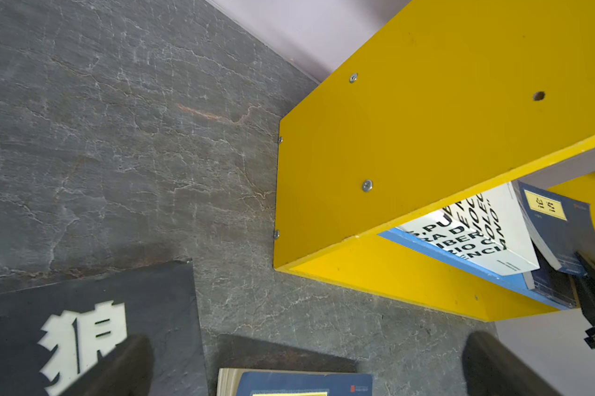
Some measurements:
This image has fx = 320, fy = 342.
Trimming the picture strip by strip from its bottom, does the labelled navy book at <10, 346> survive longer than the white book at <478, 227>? no
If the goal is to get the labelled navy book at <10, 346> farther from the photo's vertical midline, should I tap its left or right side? right
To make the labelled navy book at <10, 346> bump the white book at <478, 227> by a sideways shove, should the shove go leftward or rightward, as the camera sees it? rightward
